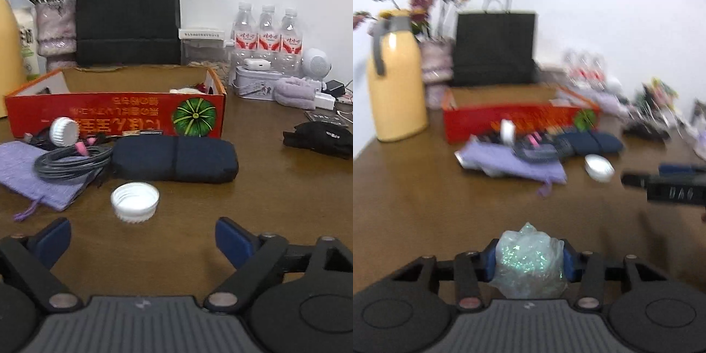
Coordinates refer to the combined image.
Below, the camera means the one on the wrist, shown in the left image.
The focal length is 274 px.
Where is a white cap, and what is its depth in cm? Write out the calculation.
Location: (134, 198)
Edges: (110, 202), (159, 202)
Apparent size = 159 - 110 = 49 px
Physical size ≈ 4.2 cm
Depth = focal length × physical size / apparent size = 274 × 4.2 / 49 = 23.5 cm
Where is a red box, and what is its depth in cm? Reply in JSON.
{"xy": [116, 106], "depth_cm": 35.4}
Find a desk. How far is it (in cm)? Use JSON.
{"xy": [291, 195], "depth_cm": 25.2}
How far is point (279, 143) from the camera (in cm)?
36.0
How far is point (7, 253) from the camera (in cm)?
7.2
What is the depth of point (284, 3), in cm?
54.7
